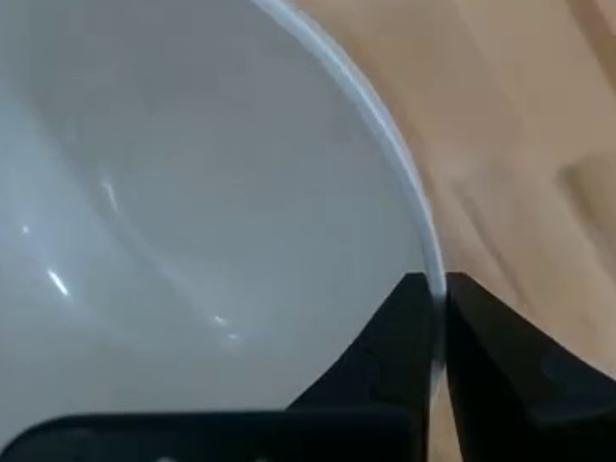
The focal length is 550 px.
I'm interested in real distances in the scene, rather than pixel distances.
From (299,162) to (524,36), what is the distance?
17.3 cm

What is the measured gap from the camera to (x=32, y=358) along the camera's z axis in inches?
6.51

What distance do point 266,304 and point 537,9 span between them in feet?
0.63

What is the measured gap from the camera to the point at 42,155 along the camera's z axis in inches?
6.06

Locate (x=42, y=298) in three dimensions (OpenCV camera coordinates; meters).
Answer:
(-0.073, 0.018, 0.166)

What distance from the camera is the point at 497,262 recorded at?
0.28 meters

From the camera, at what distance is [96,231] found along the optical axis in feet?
0.53

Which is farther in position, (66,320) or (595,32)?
(595,32)

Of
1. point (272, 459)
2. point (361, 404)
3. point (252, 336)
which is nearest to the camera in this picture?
point (272, 459)

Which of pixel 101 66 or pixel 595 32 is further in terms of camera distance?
pixel 595 32

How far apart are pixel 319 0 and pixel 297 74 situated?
17.0 centimetres

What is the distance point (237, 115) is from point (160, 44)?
0.02 metres

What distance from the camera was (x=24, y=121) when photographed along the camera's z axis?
0.15m

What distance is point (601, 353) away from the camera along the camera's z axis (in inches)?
11.14

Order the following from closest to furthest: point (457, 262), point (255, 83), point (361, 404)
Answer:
point (361, 404) → point (255, 83) → point (457, 262)

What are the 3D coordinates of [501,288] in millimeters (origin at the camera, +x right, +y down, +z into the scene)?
(105, 31, 286)

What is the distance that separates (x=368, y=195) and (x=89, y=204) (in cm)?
8.2

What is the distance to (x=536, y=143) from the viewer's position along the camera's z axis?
258 mm

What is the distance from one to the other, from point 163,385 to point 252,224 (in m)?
0.05

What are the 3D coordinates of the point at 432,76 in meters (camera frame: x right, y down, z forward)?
(0.062, -0.076, 0.261)

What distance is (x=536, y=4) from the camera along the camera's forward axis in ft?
0.78

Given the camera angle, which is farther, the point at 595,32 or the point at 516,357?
the point at 595,32

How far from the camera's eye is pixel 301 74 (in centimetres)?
11.4
